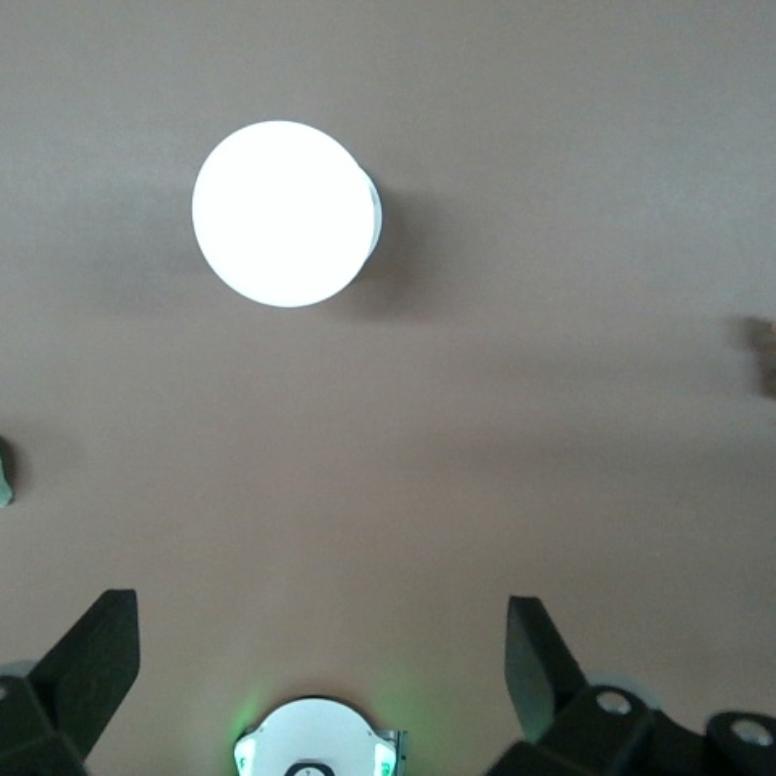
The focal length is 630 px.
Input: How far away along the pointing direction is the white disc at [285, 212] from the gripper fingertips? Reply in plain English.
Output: The forward offset of the white disc at [285, 212] from the gripper's fingertips along the tool axis is 0.243m.
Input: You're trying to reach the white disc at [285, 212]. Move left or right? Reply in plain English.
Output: To center on the white disc at [285, 212], the arm must translate left.
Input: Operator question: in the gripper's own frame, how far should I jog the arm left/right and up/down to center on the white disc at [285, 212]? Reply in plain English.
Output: The alignment correction needed for the white disc at [285, 212] in the end effector's frame is 0.038m to the left and 0.156m up.
